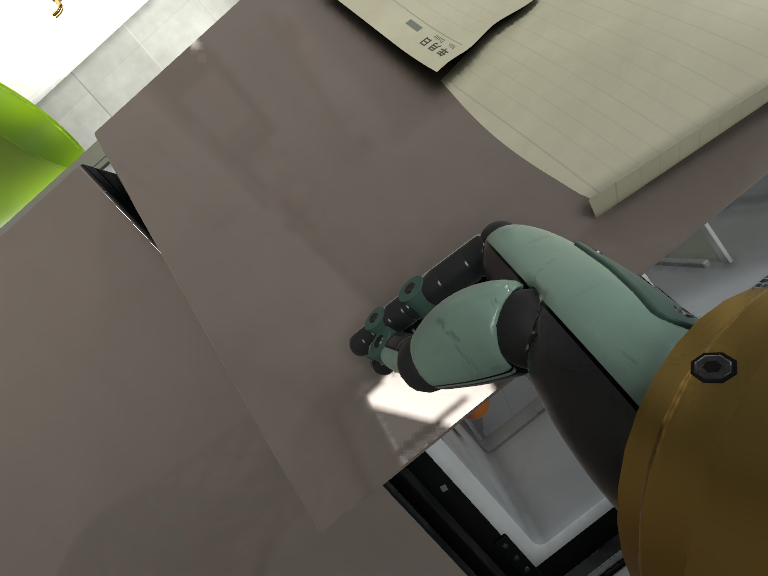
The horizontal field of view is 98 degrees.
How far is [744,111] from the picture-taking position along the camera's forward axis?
135 mm

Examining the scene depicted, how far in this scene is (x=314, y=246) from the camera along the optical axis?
189 mm

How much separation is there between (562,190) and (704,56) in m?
0.075

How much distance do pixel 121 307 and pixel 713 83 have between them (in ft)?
1.238

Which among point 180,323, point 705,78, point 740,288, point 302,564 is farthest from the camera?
point 740,288

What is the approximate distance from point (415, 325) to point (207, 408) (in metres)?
0.217

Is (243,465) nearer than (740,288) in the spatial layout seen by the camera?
Yes

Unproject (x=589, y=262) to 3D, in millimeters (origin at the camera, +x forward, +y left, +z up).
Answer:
(75, -46, 6)

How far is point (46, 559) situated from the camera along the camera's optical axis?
0.933ft

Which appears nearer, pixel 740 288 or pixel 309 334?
pixel 309 334

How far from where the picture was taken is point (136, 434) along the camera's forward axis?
275mm

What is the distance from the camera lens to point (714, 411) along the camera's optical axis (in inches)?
1.40

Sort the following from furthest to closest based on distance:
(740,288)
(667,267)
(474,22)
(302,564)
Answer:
(667,267), (740,288), (302,564), (474,22)

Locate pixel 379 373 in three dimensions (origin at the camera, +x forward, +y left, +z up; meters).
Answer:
(0.152, 0.002, -0.039)

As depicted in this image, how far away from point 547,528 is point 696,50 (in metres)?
0.482

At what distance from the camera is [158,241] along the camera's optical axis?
21.6cm

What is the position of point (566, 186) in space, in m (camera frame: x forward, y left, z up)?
(0.163, -0.089, 0.049)

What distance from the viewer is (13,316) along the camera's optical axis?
258 mm

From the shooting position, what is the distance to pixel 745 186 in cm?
14.6

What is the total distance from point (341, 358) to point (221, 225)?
114 mm

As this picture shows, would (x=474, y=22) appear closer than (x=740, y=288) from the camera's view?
Yes

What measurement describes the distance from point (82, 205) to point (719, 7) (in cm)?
38.9

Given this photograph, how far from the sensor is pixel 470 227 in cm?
17.0
